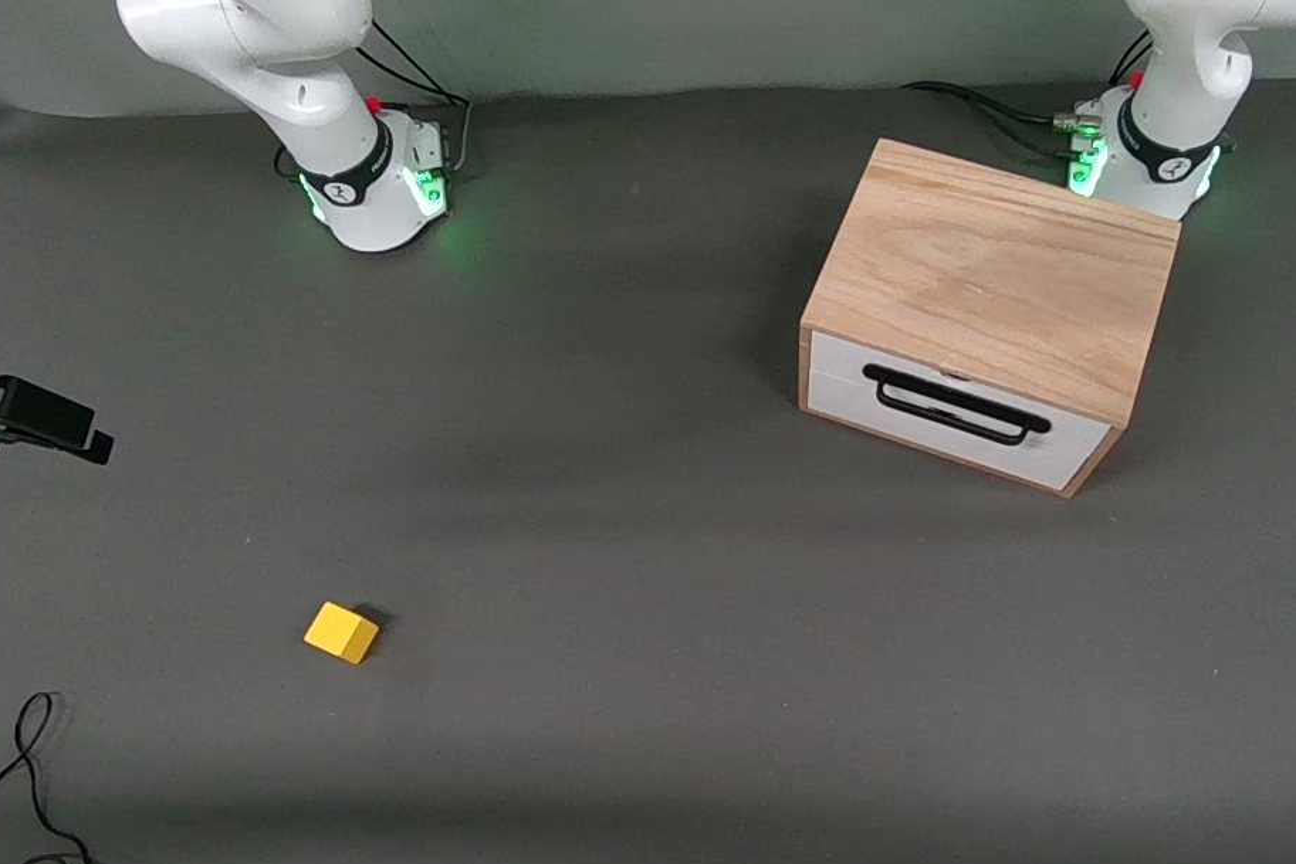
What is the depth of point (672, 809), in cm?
100.0
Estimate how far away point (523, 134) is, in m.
1.327
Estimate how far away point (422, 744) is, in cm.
103.1
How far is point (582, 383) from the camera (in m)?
1.183
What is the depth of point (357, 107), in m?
1.103
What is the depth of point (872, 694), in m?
1.034
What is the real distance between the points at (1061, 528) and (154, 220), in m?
1.298
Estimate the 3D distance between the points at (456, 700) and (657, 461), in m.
0.366
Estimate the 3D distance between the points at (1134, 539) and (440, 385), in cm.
87.3
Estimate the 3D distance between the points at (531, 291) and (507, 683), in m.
0.522
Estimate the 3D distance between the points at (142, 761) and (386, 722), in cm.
27.6
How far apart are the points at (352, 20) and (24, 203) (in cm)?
73.2
